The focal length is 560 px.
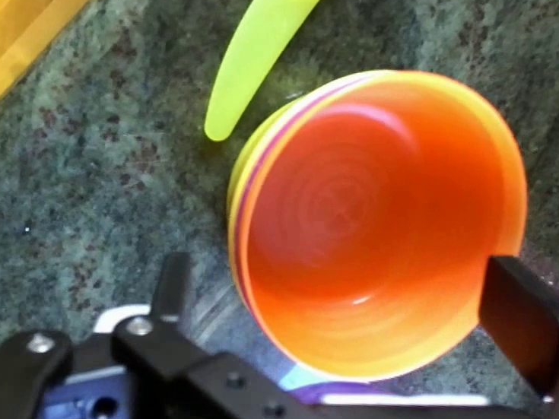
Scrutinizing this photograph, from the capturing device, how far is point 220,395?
0.282ft

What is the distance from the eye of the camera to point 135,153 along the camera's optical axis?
23.1 centimetres

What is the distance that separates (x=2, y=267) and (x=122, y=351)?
14.4cm

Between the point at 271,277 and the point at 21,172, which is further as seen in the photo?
the point at 271,277

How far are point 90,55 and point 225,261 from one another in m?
0.108

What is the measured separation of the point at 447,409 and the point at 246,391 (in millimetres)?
35

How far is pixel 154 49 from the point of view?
223 mm

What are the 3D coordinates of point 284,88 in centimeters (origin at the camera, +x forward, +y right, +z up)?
(24.8, 0.2, 5.3)

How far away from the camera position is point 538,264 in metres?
0.333

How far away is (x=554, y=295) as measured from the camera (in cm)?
13.9

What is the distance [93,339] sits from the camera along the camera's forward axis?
11.6 cm

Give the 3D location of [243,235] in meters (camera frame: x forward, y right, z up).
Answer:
(0.195, -0.013, -0.009)

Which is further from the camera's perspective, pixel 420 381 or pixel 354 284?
pixel 420 381

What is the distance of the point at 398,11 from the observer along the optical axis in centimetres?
25.8

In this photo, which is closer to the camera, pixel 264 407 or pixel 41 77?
pixel 264 407

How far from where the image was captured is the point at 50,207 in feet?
0.736

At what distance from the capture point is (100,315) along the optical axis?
24.2cm

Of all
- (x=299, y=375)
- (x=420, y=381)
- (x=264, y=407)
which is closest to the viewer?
(x=264, y=407)

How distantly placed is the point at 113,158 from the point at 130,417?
13.8cm

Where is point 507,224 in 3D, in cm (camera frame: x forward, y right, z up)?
(23.6, 9.2, -0.6)

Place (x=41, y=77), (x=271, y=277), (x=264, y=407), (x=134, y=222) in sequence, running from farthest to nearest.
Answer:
(x=271, y=277) → (x=134, y=222) → (x=41, y=77) → (x=264, y=407)

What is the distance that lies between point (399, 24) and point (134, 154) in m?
0.133

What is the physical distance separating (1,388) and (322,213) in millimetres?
189
